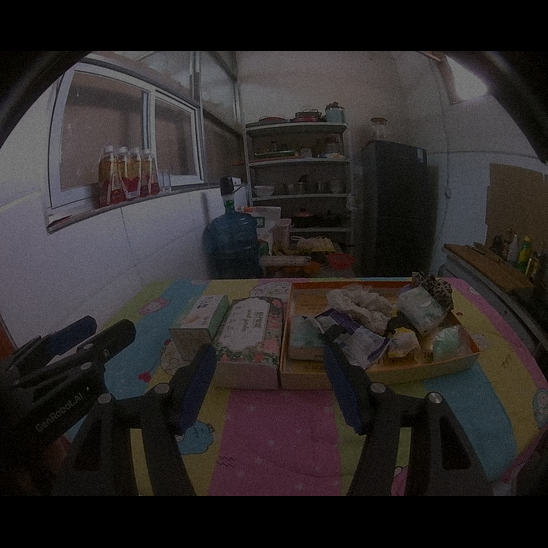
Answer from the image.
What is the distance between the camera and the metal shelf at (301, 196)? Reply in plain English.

The range from the camera to the metal shelf at (301, 196) is 185.5 centimetres.

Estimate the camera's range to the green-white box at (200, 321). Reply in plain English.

The depth of the green-white box at (200, 321) is 26.8 centimetres.

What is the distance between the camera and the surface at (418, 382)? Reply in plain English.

From the lens, the surface at (418, 382) is about 20.6 centimetres away.

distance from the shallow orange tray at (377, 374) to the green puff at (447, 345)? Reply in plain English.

The shallow orange tray at (377, 374) and the green puff at (447, 345) are 11.8 centimetres apart.

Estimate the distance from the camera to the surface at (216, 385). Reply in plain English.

From the lens, the surface at (216, 385) is about 24.4 centimetres away.

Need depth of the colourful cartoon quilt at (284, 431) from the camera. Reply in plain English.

The estimated depth of the colourful cartoon quilt at (284, 431) from the camera is 18.9 centimetres.

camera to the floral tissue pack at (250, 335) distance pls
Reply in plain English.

Along the camera's viewing axis, the floral tissue pack at (250, 335) is 25.0 centimetres out.

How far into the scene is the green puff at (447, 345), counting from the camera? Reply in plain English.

The depth of the green puff at (447, 345) is 20.3 centimetres.

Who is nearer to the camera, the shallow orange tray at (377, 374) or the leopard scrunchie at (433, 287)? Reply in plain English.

Weighing the shallow orange tray at (377, 374) against the leopard scrunchie at (433, 287) for camera distance, the nearer is the shallow orange tray.

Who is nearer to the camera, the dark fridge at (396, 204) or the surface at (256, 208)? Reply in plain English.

Comparing how far the dark fridge at (396, 204) and the surface at (256, 208) are from the camera, the nearer is the surface at (256, 208).

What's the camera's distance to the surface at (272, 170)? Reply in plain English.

The estimated depth of the surface at (272, 170) from the camera is 200.6 centimetres.

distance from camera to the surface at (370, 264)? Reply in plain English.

The distance from the camera to the surface at (370, 264) comes out to 194.8 centimetres.

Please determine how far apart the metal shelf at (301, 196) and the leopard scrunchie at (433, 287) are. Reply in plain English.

From the metal shelf at (301, 196) to the leopard scrunchie at (433, 287) it is 181.8 centimetres.

